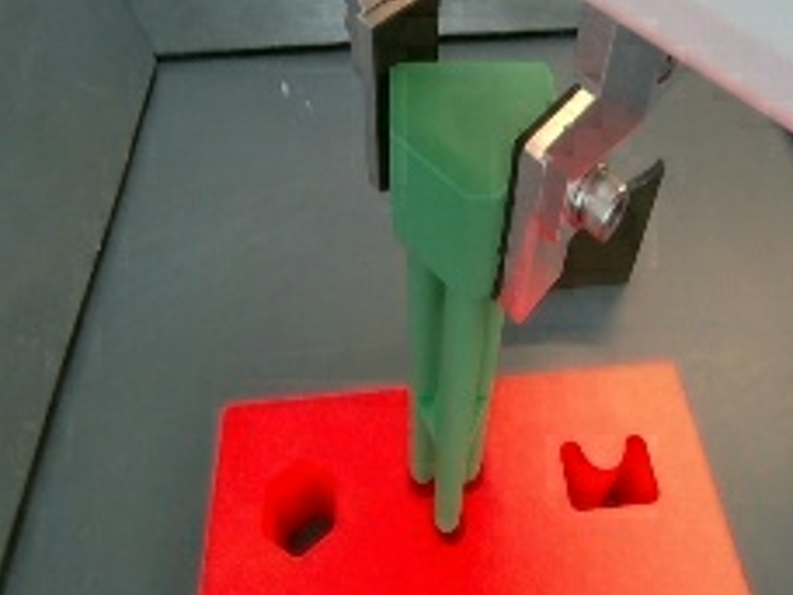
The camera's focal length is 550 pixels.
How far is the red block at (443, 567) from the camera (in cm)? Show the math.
Actual size ≈ 22.5 cm
Opposite edges: (206, 567), (739, 567)
Size in the image = 739 - 206 = 533 px
Depth = focal length × actual size / size in the image = 550 × 22.5 / 533 = 23.2 cm
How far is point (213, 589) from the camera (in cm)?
22.5
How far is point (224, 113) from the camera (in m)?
0.454
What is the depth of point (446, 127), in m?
0.126
